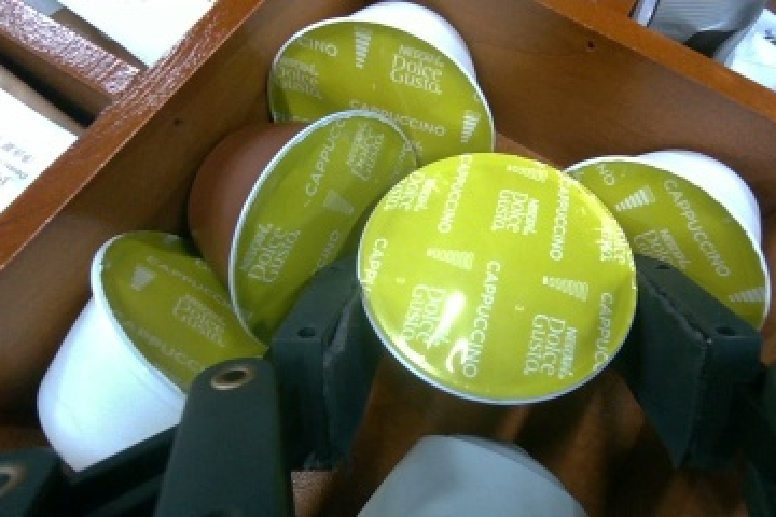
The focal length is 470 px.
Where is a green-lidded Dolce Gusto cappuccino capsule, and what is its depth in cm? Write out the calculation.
Location: (496, 261)
Endpoints: (358, 277), (634, 277)
Apparent span = 634 - 358 = 276 px
Physical span ~ 4.7 cm
Depth = focal length * physical span / apparent span = 470 * 4.7 / 276 = 8.0 cm
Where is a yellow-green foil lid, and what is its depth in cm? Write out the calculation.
Location: (684, 231)
Endpoints: (578, 164), (768, 282)
Apparent span = sqrt((768 - 578)**2 + (282 - 164)**2) = 224 px
Physical span ~ 4.1 cm
Depth = focal length * physical span / apparent span = 470 * 4.1 / 224 = 8.6 cm
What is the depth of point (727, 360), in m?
0.063
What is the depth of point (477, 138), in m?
0.107
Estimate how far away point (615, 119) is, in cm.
11.5
